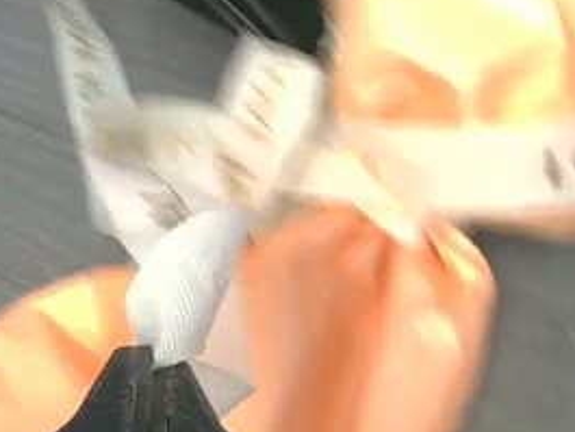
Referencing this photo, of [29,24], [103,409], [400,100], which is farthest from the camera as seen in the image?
[29,24]

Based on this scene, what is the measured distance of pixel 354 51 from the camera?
25.3 centimetres

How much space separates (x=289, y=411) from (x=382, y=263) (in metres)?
0.053

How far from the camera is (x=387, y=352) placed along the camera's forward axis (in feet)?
0.837

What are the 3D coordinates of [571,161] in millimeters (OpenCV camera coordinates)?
(74, -14, 237)

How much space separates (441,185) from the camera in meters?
0.248

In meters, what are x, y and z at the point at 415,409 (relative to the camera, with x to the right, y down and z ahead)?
(0.037, 0.056, 0.252)

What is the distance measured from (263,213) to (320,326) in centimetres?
3.7

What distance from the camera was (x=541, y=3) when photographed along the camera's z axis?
0.756 ft

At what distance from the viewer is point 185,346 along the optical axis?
0.149 metres

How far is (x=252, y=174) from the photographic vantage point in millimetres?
256

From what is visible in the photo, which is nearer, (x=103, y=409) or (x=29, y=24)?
(x=103, y=409)

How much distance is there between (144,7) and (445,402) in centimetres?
21.6

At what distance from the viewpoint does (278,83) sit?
26.1 centimetres

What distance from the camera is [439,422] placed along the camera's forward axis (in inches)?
10.05

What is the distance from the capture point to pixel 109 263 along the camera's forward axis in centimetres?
33.1

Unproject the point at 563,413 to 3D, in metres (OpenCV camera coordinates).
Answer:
(0.087, 0.063, 0.281)

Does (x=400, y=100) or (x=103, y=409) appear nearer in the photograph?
(x=103, y=409)

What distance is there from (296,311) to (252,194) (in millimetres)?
37

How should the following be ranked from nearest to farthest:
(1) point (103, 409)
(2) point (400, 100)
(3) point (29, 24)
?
(1) point (103, 409) < (2) point (400, 100) < (3) point (29, 24)

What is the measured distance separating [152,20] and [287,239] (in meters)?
0.155

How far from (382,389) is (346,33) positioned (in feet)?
0.344
